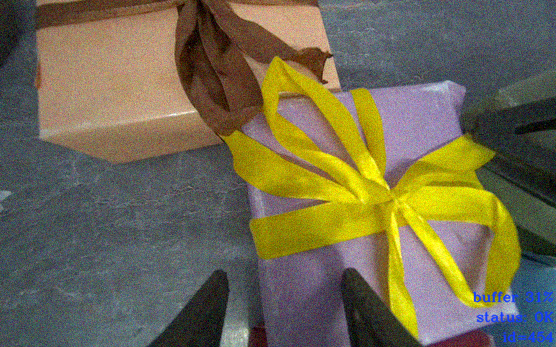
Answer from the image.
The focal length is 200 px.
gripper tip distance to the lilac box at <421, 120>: 0.115 m
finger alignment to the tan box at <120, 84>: 0.090 m to the left / 0.079 m up
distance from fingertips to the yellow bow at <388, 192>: 0.066 m
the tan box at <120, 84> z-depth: 0.109 m
